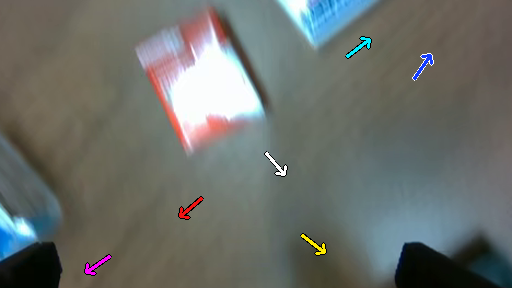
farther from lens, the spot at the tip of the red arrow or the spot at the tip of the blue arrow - The spot at the tip of the red arrow.
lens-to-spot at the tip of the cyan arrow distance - 27.5 cm.
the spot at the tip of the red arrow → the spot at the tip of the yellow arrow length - 13.0 cm.
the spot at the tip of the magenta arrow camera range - 34.5 cm.
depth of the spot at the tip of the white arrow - 30.3 cm.
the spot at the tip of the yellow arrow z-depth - 31.3 cm.
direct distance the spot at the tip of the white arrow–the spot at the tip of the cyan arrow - 12.5 cm.
